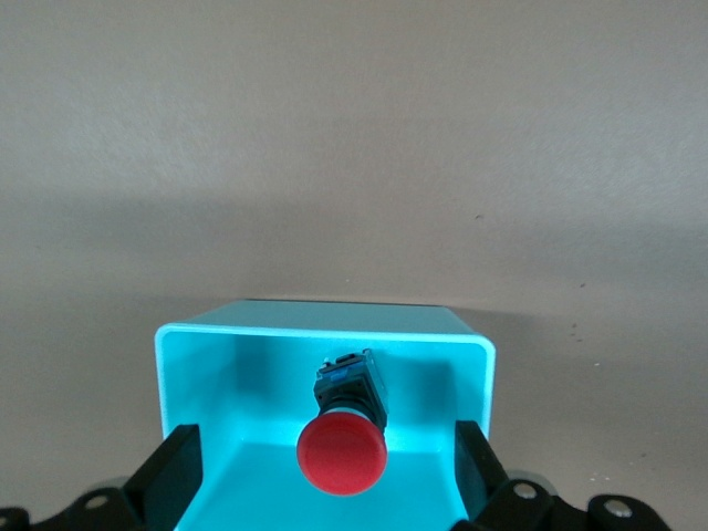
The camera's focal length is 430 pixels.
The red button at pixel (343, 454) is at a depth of 0.18 m.
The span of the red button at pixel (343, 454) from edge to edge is 0.04 m.
